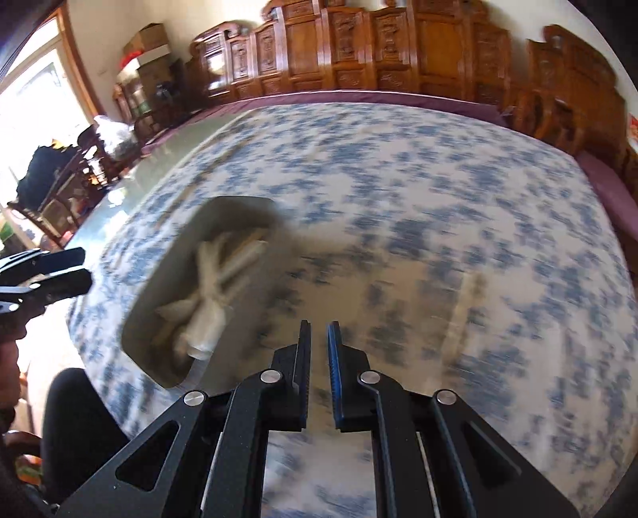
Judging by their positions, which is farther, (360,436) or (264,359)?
(264,359)

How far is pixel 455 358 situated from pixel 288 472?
0.166 meters

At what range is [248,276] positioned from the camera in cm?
19.6

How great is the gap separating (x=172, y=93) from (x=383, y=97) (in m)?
1.494

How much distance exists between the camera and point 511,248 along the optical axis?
8.74 inches

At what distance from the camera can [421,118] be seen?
44.1 centimetres

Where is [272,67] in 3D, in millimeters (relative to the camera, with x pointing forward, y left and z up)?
(1070, 268, 1194)

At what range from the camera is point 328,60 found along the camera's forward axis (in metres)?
0.941

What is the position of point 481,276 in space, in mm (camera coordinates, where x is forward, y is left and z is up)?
(212, -168, -8)

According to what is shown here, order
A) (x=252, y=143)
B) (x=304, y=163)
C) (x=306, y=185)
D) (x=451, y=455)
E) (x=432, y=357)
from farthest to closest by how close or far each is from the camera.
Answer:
1. (x=252, y=143)
2. (x=304, y=163)
3. (x=306, y=185)
4. (x=432, y=357)
5. (x=451, y=455)

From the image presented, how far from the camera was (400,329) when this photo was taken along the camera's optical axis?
201mm

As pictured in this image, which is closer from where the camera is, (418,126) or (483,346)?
(483,346)

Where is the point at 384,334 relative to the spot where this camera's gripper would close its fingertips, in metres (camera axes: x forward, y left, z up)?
(0.073, -0.056, -0.020)

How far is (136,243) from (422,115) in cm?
66.0

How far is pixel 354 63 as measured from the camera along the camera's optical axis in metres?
0.904

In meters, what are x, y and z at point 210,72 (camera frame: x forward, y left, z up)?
(1.214, 0.771, 1.416)

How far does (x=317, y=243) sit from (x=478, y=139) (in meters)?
0.417

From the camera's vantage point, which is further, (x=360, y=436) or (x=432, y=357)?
(x=432, y=357)

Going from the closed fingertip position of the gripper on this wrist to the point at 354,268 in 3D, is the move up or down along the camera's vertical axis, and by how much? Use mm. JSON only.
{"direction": "up", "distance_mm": 37}

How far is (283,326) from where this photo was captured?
223 mm

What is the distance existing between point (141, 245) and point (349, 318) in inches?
14.54

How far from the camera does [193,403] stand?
0.062 m

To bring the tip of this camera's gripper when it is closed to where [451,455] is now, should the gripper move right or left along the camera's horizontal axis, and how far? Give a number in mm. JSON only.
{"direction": "right", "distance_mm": 33}

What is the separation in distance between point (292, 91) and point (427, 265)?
4.591ft

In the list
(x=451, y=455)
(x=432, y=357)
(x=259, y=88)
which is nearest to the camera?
(x=451, y=455)

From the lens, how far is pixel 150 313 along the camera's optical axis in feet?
0.728

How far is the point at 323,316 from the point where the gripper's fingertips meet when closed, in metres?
0.094
